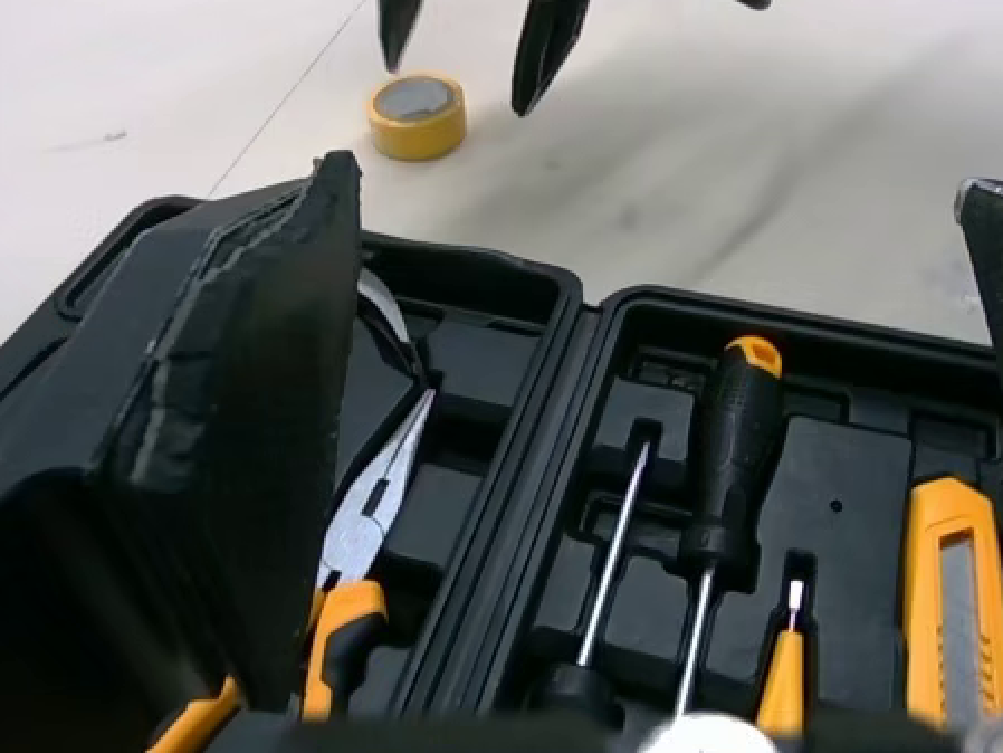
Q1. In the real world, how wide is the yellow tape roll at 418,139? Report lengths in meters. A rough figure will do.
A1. around 0.04 meters

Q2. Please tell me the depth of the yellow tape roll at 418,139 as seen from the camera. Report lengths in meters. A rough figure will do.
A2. around 0.40 meters

